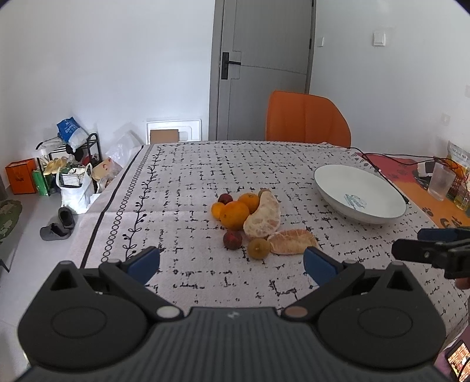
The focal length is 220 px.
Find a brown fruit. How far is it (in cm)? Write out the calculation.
Location: (232, 238)
Opposite edges: (223, 240), (242, 240)
Apparent span = 242 - 223 = 19 px
Physical span: about 2.4 cm
Depth = focal length * physical span / apparent span = 220 * 2.4 / 19 = 27.8 cm
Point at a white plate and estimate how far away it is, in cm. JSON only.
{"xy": [358, 194], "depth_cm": 41.7}
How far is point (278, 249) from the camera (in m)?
0.275
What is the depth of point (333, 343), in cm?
4.3
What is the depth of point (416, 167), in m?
0.683
